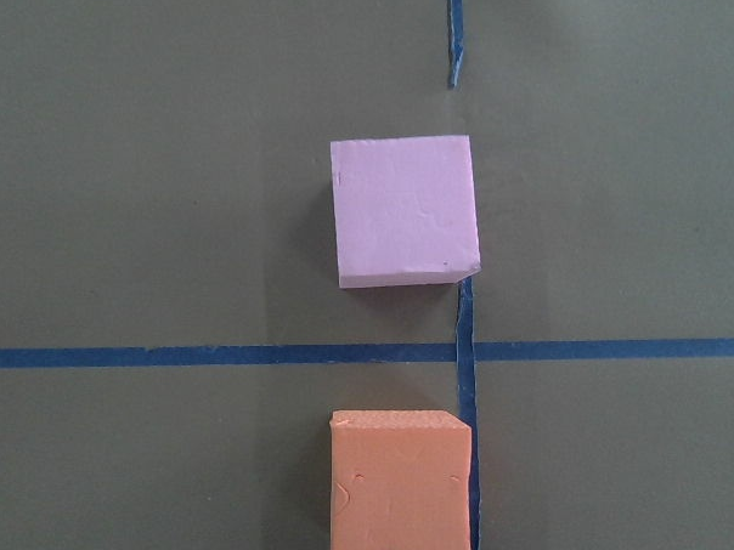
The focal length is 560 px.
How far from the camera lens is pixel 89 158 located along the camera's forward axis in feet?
0.992

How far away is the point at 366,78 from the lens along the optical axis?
314 mm

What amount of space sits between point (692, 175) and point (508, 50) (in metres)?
0.125

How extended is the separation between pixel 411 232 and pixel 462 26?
0.147 metres

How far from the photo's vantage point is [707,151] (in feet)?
1.049

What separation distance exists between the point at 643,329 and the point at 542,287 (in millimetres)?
59

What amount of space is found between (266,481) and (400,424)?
90 millimetres

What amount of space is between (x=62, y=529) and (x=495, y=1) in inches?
14.41

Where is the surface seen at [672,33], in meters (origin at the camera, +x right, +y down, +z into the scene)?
(0.177, -0.140, 0.325)

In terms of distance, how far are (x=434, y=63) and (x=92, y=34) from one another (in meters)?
0.190

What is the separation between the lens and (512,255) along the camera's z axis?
30.8cm

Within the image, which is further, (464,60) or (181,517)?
(464,60)

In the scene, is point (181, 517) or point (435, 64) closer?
point (181, 517)

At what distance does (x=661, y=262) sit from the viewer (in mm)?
311

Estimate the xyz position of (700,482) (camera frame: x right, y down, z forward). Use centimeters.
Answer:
(17.7, 11.0, 29.9)

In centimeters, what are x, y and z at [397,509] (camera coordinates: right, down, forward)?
(1.3, 9.6, 23.1)

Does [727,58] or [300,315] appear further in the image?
[727,58]

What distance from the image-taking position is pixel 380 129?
31.2cm

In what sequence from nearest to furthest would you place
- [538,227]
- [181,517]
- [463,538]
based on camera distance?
[463,538], [181,517], [538,227]

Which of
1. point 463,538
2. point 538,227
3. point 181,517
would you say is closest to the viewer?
point 463,538

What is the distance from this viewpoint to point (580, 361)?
0.303 metres

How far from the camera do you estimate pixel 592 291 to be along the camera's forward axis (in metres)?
0.308

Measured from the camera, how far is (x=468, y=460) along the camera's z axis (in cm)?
23.5
